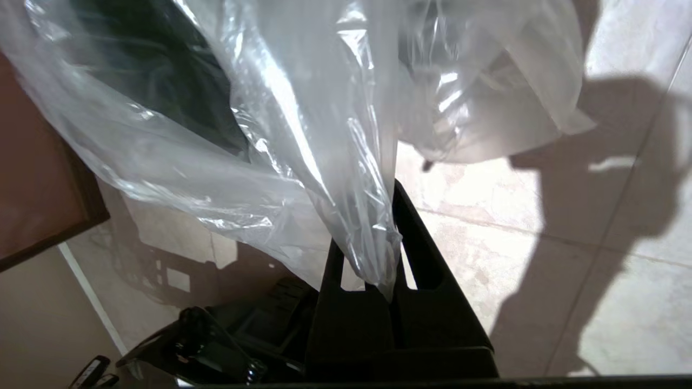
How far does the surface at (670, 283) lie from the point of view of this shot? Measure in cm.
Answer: The surface at (670, 283) sits about 39.9 centimeters away.
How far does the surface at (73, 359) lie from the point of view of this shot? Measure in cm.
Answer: The surface at (73, 359) sits about 101.2 centimeters away.
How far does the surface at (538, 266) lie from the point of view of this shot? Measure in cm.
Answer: The surface at (538, 266) sits about 45.2 centimeters away.
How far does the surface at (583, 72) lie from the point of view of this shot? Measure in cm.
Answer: The surface at (583, 72) sits about 34.6 centimeters away.
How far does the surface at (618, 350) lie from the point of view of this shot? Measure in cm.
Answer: The surface at (618, 350) sits about 45.8 centimeters away.
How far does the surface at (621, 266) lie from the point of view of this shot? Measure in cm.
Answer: The surface at (621, 266) sits about 41.1 centimeters away.
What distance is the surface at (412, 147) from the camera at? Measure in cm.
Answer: About 45.0 centimeters from the camera.
